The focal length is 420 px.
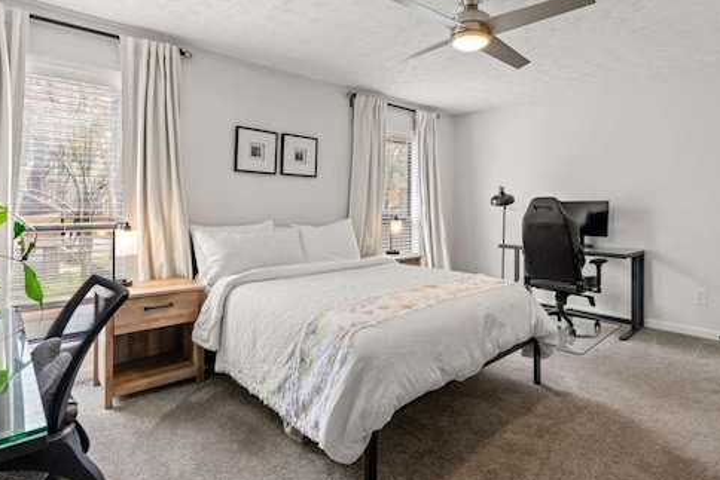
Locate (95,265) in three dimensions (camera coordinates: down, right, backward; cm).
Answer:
(17, -185, -292)

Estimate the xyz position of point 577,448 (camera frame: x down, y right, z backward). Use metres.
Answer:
(1.01, 1.06, -2.07)

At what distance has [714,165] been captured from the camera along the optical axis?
3.70 metres

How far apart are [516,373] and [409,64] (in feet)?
8.66

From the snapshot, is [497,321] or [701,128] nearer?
[497,321]

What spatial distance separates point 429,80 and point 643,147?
2.20 metres

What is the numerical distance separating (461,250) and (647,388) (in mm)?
3064

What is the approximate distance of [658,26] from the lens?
2.80 meters

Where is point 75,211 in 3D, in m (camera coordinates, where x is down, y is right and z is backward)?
(-0.20, -1.94, -2.82)

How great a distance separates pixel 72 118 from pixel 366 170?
8.48 feet

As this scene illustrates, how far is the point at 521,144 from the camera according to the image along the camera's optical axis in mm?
4946

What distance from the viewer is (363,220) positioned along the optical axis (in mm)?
4429

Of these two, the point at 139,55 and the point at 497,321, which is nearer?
the point at 497,321

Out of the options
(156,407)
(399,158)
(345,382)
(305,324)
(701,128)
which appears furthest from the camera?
(399,158)

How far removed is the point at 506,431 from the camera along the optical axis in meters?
2.22

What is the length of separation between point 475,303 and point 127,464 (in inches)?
72.1

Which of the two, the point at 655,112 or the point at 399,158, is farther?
the point at 399,158

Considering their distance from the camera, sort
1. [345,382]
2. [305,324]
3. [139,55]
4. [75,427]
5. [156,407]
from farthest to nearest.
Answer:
[139,55]
[156,407]
[305,324]
[345,382]
[75,427]

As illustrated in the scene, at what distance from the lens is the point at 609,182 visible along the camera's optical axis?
4316 mm

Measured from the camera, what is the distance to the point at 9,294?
253cm

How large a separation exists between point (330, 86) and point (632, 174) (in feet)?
10.4

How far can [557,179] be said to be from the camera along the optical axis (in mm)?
4686

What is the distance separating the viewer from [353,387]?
1.67 m
